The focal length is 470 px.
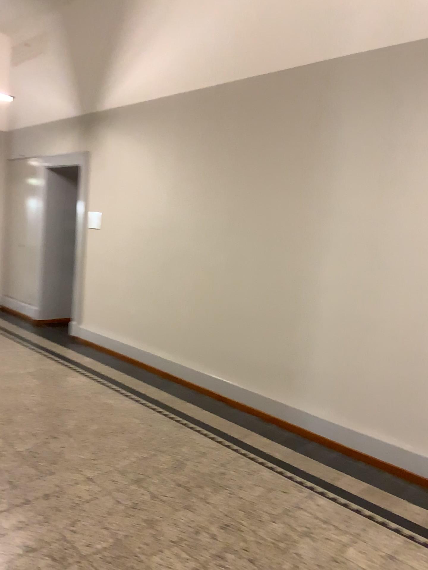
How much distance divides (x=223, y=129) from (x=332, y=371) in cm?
251

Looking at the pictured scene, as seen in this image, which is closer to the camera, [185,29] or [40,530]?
[40,530]

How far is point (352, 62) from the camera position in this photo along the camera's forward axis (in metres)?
3.63

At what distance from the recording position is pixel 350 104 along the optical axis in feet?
11.9

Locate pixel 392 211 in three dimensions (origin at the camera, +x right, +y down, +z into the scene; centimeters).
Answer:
(128, -48, 340)

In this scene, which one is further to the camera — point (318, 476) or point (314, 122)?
point (314, 122)

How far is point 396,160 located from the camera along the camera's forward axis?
11.1 ft

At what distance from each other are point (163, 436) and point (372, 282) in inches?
76.9

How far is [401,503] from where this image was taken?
9.61ft

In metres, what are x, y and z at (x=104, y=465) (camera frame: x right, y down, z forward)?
(-0.71, 1.22, 3.11)

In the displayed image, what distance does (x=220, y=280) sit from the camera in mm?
4656

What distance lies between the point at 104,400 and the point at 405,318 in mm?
2612

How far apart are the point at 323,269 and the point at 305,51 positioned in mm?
1815

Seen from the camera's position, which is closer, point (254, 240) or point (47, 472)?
point (47, 472)

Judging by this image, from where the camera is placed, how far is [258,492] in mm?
2943

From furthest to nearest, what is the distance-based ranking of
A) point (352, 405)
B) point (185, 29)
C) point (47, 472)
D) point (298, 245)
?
point (185, 29)
point (298, 245)
point (352, 405)
point (47, 472)

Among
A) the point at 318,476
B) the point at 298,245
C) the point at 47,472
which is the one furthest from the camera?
the point at 298,245

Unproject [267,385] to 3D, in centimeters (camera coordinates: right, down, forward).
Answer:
(49, 95, 423)

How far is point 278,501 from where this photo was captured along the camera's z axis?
287 centimetres

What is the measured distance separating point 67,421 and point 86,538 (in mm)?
1453

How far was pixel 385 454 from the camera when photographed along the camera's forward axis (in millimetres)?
3434

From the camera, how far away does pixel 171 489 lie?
2.89m

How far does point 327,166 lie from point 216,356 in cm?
210
